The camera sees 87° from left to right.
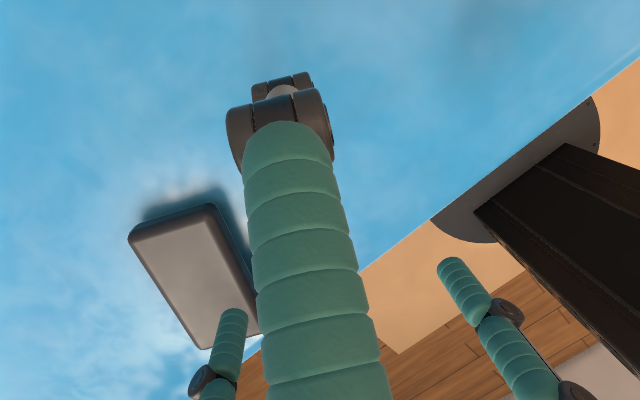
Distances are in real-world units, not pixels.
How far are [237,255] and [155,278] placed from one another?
65 millimetres

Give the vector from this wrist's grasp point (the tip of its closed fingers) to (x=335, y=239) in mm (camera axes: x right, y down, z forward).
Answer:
(-2, -15, -127)

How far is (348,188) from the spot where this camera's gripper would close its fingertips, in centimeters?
10.1

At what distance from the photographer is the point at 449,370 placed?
146.1 centimetres

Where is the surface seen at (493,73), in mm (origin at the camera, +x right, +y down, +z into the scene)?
(123, -90, 239)

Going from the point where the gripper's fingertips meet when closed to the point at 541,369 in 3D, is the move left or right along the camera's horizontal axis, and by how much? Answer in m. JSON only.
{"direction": "right", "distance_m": 0.077}

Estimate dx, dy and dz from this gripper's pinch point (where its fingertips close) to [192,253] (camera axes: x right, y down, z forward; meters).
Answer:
(-0.100, 0.020, 0.080)

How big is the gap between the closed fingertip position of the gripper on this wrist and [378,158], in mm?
108

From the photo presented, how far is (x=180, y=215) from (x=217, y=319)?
9.7cm

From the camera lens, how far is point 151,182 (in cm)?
25.5

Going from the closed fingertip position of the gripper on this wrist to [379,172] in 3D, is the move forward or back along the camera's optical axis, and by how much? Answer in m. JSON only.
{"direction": "forward", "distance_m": 0.090}

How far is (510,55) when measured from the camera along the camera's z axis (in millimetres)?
235

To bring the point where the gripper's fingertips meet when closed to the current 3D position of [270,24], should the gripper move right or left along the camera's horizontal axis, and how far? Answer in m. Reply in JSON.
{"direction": "left", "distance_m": 0.036}

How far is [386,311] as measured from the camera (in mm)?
1284

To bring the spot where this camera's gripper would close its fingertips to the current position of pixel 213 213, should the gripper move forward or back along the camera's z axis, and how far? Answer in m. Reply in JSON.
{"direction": "forward", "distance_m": 0.075}

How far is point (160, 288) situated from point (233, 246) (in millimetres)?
67

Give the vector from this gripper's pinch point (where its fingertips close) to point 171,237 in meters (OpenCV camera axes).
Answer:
(-0.113, 0.007, 0.073)

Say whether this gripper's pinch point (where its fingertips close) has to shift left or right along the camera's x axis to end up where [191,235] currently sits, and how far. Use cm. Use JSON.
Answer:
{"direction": "left", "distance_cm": 9.9}

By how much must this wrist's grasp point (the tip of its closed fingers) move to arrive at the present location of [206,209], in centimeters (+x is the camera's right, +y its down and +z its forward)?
(-8.7, -1.4, 7.3)

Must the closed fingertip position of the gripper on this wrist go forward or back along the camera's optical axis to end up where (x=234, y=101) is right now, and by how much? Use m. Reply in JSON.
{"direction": "forward", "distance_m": 0.060}
